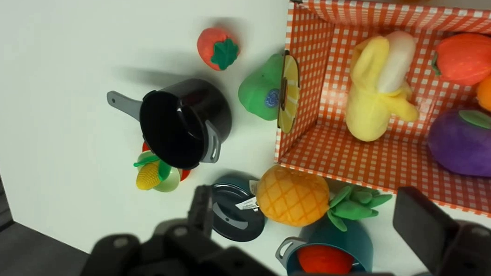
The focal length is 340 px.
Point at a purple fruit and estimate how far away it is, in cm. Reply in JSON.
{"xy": [476, 143], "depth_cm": 33.2}
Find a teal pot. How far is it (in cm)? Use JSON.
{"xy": [355, 239], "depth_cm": 46.4}
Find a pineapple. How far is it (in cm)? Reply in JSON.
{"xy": [292, 194], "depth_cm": 44.4}
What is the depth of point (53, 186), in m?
0.818
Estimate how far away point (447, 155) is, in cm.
35.5
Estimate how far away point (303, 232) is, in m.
0.520
